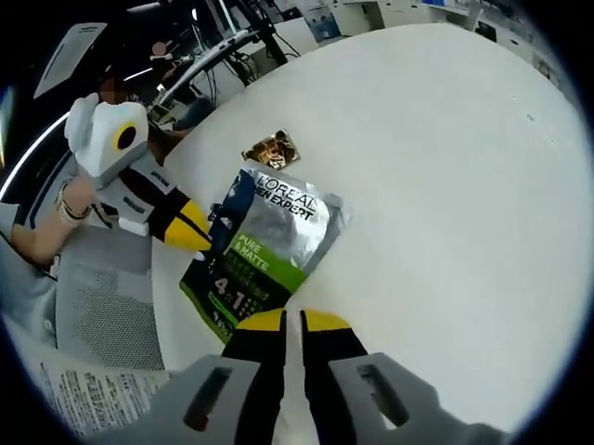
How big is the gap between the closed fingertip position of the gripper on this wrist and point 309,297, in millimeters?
4

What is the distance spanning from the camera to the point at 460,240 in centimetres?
9.9

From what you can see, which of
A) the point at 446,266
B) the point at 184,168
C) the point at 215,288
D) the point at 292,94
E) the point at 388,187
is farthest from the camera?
the point at 184,168

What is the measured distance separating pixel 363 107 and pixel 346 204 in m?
0.13

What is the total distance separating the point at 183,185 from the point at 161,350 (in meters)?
0.26

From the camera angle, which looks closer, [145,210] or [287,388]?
[287,388]

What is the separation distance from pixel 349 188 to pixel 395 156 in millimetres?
53

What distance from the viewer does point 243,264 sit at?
15.9 centimetres

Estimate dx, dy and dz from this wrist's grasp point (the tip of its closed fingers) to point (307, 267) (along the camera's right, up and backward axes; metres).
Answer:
(-0.002, 0.023, -0.012)

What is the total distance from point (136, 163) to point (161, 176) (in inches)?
1.37

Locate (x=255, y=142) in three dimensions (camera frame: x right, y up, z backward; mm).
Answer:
(-52, 107, -241)

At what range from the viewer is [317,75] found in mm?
266

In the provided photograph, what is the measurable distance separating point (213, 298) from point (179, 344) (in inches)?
3.45

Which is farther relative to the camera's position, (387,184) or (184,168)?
(184,168)

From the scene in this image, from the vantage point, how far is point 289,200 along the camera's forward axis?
16.7 centimetres

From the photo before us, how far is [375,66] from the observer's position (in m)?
0.22

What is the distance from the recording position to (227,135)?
0.943 feet

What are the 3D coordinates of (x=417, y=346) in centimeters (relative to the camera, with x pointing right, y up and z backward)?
(7.7, -7.8, -8.6)

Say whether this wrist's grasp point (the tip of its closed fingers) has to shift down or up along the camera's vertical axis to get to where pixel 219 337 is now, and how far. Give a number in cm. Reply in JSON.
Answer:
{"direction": "down", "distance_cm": 4.7}

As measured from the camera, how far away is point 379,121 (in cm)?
17.0

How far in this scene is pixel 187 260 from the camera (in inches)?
7.95

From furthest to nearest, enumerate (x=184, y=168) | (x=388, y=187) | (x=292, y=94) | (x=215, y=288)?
(x=184, y=168)
(x=292, y=94)
(x=215, y=288)
(x=388, y=187)

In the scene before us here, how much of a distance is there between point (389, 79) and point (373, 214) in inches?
8.51

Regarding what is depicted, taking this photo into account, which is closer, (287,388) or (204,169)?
(287,388)

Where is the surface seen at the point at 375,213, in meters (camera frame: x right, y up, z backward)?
(0.059, 0.007, -0.136)

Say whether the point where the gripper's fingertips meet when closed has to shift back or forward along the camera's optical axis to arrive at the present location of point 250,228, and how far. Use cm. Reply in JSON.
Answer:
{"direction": "forward", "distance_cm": 4.3}

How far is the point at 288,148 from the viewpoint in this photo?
0.21 metres
